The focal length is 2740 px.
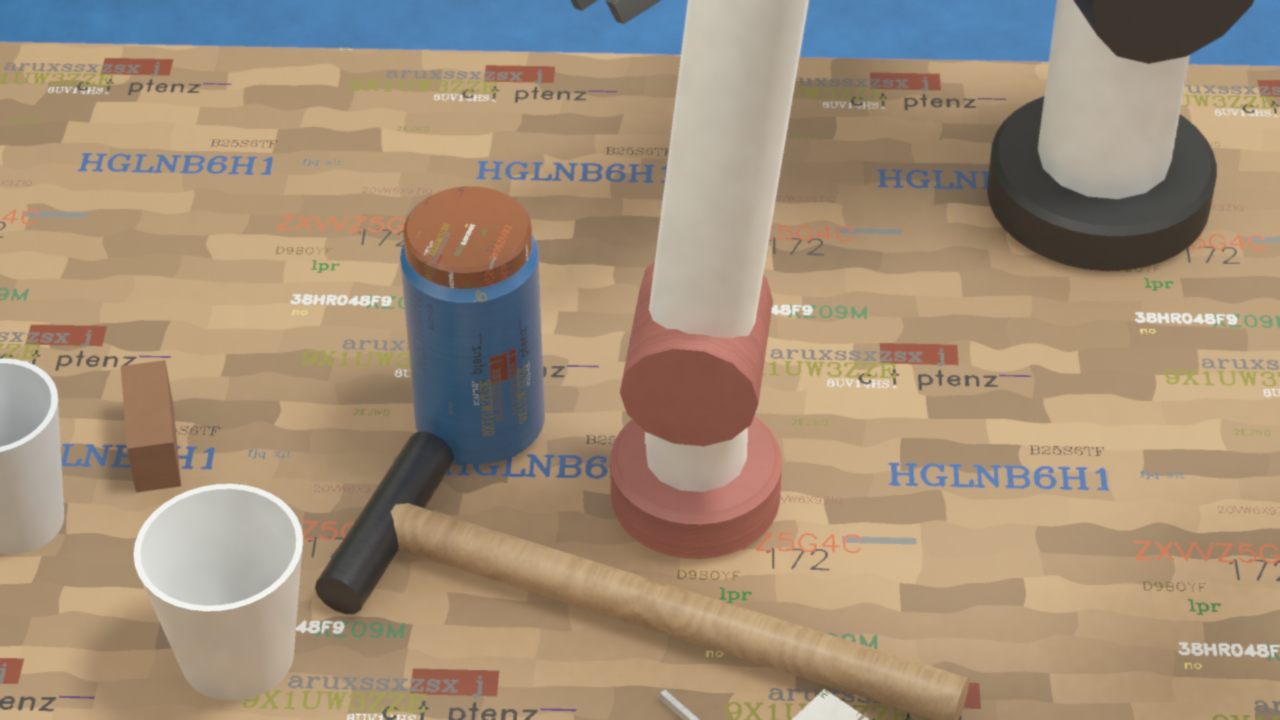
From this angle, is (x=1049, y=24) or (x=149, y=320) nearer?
(x=149, y=320)

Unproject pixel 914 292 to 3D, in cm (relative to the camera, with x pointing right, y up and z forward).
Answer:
(15.7, 3.9, 156.7)

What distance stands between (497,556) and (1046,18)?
1.84 m

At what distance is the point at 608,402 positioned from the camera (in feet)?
4.94

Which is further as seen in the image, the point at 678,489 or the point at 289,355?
the point at 289,355

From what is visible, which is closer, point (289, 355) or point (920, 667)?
point (920, 667)

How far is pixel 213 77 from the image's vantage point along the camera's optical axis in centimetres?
170.8

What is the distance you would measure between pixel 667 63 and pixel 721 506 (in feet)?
1.33

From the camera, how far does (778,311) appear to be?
61.29 inches

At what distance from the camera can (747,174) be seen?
1259 millimetres

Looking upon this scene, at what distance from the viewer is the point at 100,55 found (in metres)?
1.72

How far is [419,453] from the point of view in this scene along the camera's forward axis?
4.737 feet

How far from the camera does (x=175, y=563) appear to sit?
135.8cm

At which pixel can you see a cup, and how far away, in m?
(219,568), 1.378 m

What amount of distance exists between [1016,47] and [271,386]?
1704 mm

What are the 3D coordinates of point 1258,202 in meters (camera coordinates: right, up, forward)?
(0.366, 0.093, 1.620)

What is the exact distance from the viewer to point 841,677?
1347mm

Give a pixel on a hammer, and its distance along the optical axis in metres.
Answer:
(608, 591), 1.381 metres

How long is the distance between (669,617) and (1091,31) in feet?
1.33
